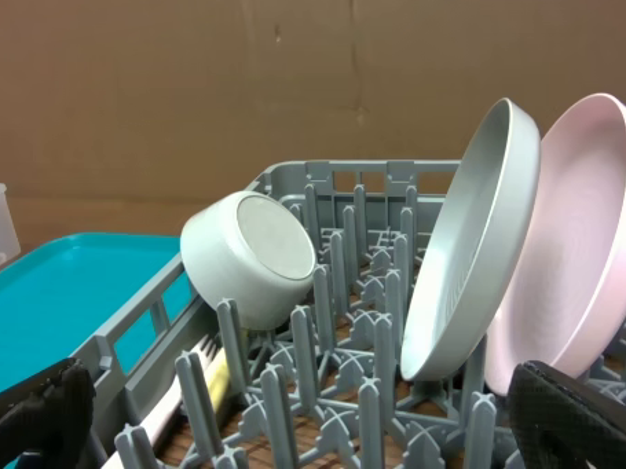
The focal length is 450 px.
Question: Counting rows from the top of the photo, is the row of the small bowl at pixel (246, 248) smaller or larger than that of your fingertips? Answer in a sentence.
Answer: The row number is smaller for the small bowl at pixel (246, 248).

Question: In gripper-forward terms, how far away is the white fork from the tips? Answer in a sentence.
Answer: Measured along the approach axis, the fingertips are short of the white fork by 5.3 inches.

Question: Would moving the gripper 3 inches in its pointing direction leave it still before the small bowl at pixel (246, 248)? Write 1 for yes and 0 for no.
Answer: 1

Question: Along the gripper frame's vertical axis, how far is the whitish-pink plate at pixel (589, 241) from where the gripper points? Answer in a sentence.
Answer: In the gripper's frame, the vertical correction needed to align with the whitish-pink plate at pixel (589, 241) is 1.8 inches down.

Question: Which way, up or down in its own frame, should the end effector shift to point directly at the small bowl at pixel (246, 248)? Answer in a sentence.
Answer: In the tool frame, pointing straight at the small bowl at pixel (246, 248) requires the gripper to move down.

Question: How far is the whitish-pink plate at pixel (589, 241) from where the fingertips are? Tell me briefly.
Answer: Distance from the fingertips to the whitish-pink plate: 9.2 inches.

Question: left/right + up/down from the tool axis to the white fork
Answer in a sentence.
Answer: The end effector points straight at the white fork after shifting 3.7 inches to the left and 6.6 inches down.

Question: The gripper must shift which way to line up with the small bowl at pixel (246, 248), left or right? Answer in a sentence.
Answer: Relative to the end effector, the small bowl at pixel (246, 248) falls on the left.

